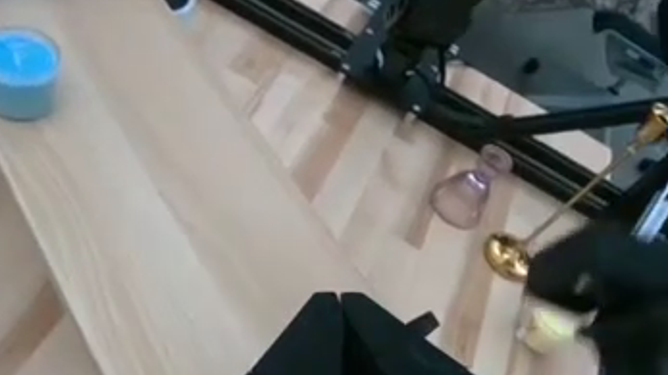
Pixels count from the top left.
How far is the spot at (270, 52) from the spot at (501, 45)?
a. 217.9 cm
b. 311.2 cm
a

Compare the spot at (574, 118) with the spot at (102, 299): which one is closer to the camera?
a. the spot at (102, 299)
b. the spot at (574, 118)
a

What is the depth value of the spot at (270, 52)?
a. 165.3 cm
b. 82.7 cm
b

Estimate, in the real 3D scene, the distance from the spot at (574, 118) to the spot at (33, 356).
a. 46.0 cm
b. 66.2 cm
b

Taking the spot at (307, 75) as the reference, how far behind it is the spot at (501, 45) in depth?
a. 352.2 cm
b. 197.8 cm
b

